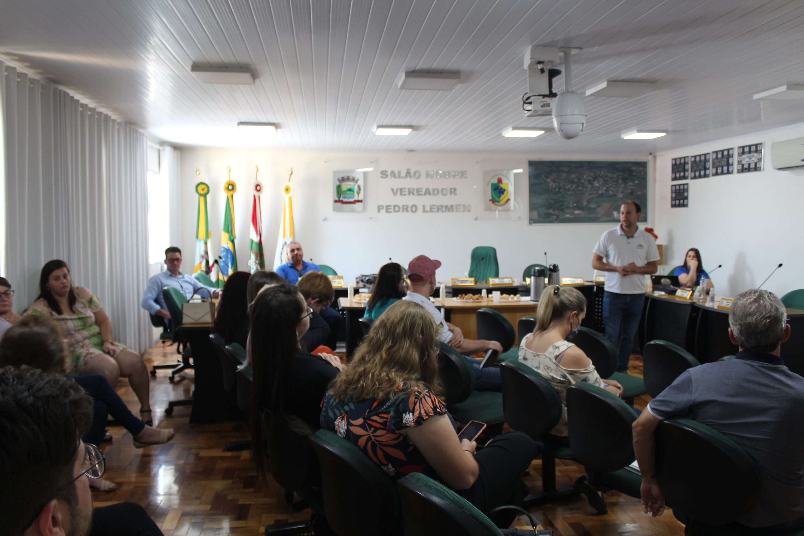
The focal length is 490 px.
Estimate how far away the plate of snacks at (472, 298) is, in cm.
530.5
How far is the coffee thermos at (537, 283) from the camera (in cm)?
515.2
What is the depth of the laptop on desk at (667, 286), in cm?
618.8
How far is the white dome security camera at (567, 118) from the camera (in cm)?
362.5
